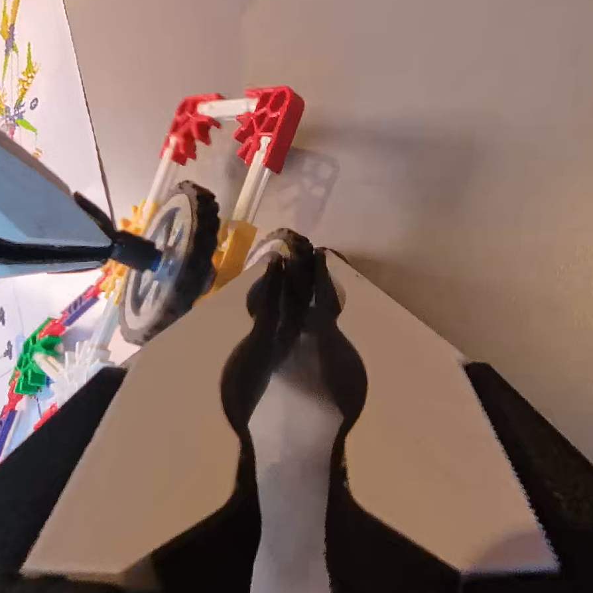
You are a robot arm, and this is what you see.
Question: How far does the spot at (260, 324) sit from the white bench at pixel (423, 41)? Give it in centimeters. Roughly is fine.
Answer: Estimated: 11 cm.

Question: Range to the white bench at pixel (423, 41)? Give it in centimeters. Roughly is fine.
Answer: About 17 cm from the camera.

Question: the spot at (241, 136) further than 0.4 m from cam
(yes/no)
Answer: No.

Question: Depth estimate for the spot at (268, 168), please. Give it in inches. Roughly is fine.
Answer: Close to 6 in.

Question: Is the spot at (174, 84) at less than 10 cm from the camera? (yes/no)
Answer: No.

